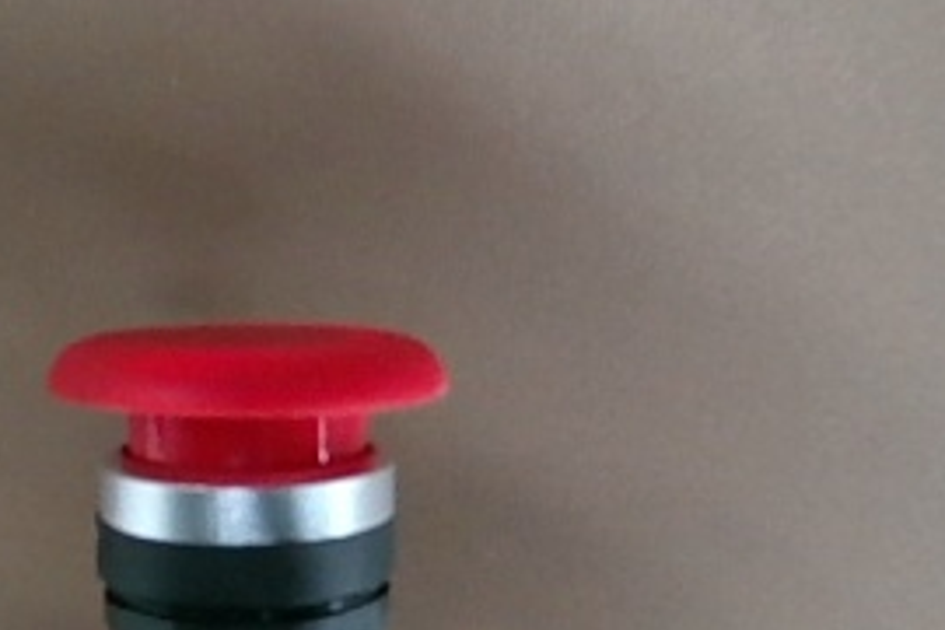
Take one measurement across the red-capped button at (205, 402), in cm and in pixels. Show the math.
Actual size ≈ 3.7 cm
Edge pixels: (68, 402), (432, 402)
Size in pixels = 432 - 68 = 364 px
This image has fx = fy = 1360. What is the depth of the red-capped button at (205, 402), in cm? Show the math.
Distance from the camera = focal length × actual size / size in pixels = 1360 × 3.7 / 364 = 13.8 cm
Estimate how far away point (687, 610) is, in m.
0.22
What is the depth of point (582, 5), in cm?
19.1
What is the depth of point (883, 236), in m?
0.20
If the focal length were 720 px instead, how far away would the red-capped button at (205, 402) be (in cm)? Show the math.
Distance from the camera = focal length × actual size / size in pixels = 720 × 3.7 / 364 = 7.3 cm
